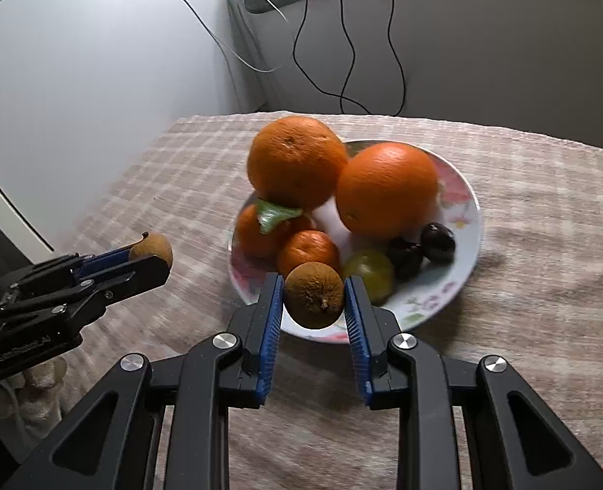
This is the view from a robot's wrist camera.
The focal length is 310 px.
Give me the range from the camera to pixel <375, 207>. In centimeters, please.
17.3cm
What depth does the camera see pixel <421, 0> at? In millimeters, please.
371mm
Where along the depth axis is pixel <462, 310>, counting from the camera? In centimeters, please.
17.0cm
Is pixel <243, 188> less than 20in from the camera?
Yes
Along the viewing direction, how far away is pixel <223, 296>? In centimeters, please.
23.0cm
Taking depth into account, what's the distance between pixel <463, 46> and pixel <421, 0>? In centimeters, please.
11.4cm
